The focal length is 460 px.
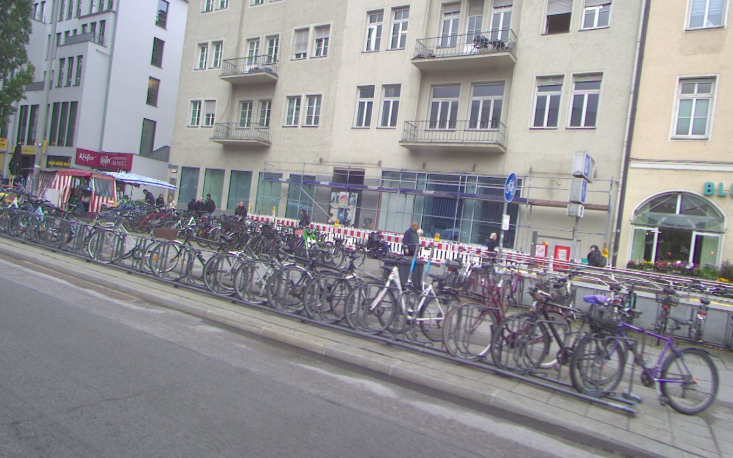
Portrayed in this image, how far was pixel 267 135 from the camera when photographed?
29.2m

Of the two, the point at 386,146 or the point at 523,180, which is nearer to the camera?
the point at 523,180

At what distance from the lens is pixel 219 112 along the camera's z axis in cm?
3152

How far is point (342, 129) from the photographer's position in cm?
2552

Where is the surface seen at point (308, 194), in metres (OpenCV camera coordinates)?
(-3.06, -1.79, 24.95)

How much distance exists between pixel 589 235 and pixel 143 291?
53.6 ft

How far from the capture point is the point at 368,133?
80.3 ft

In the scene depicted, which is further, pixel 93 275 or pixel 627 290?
pixel 627 290

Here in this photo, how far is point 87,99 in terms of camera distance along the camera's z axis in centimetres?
3831

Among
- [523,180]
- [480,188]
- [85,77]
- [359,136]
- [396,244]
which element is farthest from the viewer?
[85,77]

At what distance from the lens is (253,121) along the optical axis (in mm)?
30036

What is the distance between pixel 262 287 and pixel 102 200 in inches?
744

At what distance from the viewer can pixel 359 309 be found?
7414mm

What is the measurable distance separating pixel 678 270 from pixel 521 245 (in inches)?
230

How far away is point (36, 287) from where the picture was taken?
23.6 ft

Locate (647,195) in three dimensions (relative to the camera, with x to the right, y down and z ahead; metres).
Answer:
(10.72, -1.22, 16.86)

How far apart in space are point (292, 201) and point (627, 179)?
704 inches

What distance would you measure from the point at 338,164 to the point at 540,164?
35.9 feet

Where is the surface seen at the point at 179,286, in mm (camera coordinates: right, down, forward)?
(-3165, 951, 8061)

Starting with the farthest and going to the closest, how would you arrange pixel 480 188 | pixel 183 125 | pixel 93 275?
1. pixel 183 125
2. pixel 480 188
3. pixel 93 275

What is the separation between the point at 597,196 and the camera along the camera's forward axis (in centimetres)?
1786

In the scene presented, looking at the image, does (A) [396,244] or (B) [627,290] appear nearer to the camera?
(B) [627,290]

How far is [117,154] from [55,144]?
6.55m
